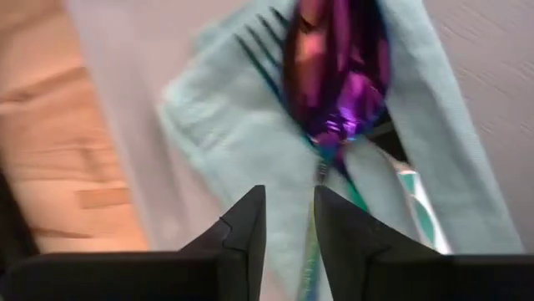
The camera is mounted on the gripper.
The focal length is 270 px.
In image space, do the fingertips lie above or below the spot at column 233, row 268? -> The fingertips appear above the spot at column 233, row 268 in the photo.
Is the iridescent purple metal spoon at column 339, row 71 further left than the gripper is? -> no
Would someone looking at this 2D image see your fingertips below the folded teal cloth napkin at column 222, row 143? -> Yes.
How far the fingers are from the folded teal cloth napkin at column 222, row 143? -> It measures 2.2 inches.
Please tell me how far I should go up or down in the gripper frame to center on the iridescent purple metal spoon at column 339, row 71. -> 1.9 inches up in the tool frame.
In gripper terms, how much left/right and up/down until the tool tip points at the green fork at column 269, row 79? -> About 0.4 inches to the left and 1.7 inches up.
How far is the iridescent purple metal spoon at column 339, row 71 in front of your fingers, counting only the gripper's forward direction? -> Looks like 0.8 inches.
